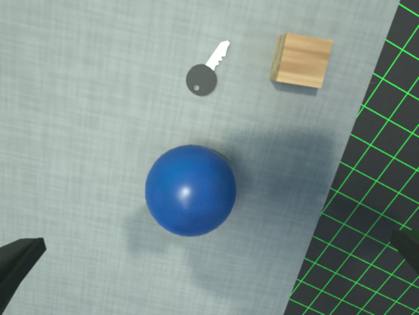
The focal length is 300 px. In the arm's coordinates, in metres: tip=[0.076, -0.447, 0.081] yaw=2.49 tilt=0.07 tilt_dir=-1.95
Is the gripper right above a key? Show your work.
Key: at (205, 73)
Where the gripper would land: (216, 141)
Offset right in the picture ≈ -0.006 m
Offset up in the picture ≈ 0.046 m
Picture right, in the arm's axes = (cos(yaw), sin(yaw)) = (cos(2.49), sin(2.49)) = (-0.795, 0.606)
Picture up, in the arm's axes = (-sin(yaw), cos(yaw)) = (-0.606, -0.795)
Move = offset right × picture right + offset up × picture up = -0.006 × (-0.795, 0.606) + 0.046 × (-0.606, -0.795) = (-0.023, -0.040) m
New position = tip + move = (0.076, -0.447) + (-0.023, -0.040) = (0.053, -0.487) m
Length of the move = √((-0.023)² + (-0.040)²) = 0.046 m
Lined up (within 0.02 m)? 0.046 ≥ 0.02, so no
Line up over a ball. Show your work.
Ball: at (190, 190)
Where the gripper would land: (216, 141)
Offset right in the picture ≈ -0.015 m
Offset up in the picture ≈ -0.012 m
Picture right, in the arm's axes = (cos(yaw), sin(yaw)) = (cos(2.49), sin(2.49)) = (-0.795, 0.606)
Picture up, in the arm's axes = (-sin(yaw), cos(yaw)) = (-0.606, -0.795)
Move = offset right × picture right + offset up × picture up = -0.015 × (-0.795, 0.606) + (-0.012) × (-0.606, -0.795) = (0.019, 0.000) m
New position = tip + move = (0.076, -0.447) + (0.019, 0.000) = (0.095, -0.447) m
Length of the move = √(0.019² + 0.000²) = 0.019 m
Lined up before the move (within 0.02 m)? 0.019 < 0.02, so yes
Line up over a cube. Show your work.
Cube: at (300, 60)
Where the gripper would land: (216, 141)
Offset right in the picture ≈ 0.047 m
Offset up in the picture ≈ 0.052 m
Picture right, in the arm's axes = (cos(yaw), sin(yaw)) = (cos(2.49), sin(2.49)) = (-0.795, 0.606)
Picture up, in the arm's axes = (-sin(yaw), cos(yaw)) = (-0.606, -0.795)
Move = offset right × picture right + offset up × picture up = 0.047 × (-0.795, 0.606) + 0.052 × (-0.606, -0.795) = (-0.069, -0.013) m
New position = tip + move = (0.076, -0.447) + (-0.069, -0.013) = (0.007, -0.460) m
Length of the move = √((-0.069)² + (-0.013)²) = 0.070 m
Lined up before the move (within 0.02 m)? 0.070 ≥ 0.02, so no
